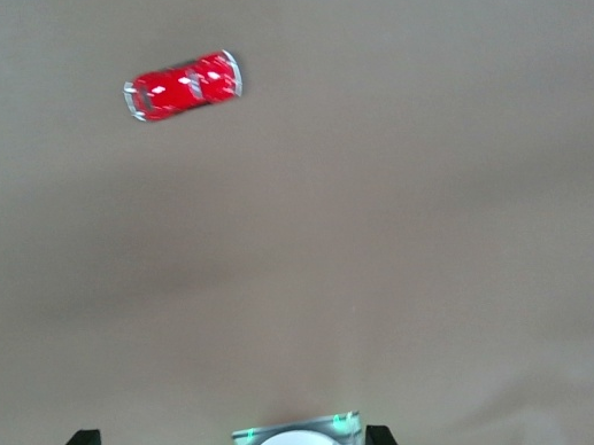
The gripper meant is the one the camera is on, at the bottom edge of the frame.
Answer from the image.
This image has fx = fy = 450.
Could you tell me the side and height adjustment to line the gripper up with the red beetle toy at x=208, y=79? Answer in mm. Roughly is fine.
47 to the left / 227 up
